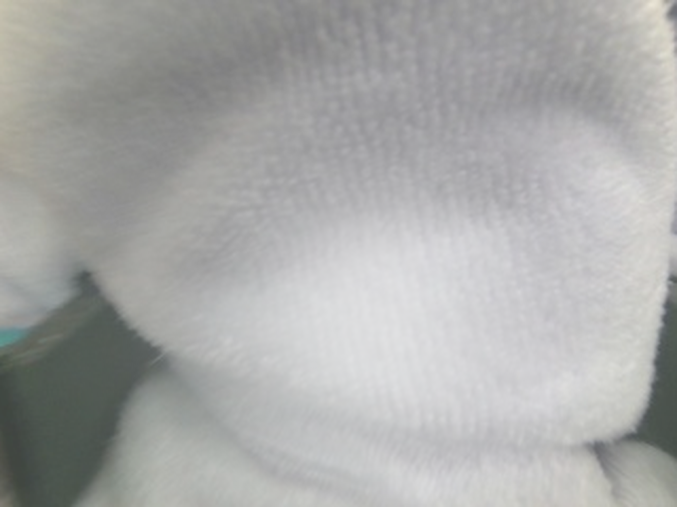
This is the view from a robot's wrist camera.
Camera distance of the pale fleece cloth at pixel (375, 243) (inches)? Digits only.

2.2

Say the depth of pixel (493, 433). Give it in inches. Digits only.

2.4

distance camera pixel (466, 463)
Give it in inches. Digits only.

2.5

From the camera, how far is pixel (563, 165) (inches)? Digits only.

2.1

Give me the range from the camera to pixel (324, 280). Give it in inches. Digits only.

2.2

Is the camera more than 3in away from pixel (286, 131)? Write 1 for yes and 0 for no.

0

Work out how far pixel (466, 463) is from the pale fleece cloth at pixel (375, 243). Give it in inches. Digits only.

1.3

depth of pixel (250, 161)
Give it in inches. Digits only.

2.0

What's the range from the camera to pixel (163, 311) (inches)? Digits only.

2.5

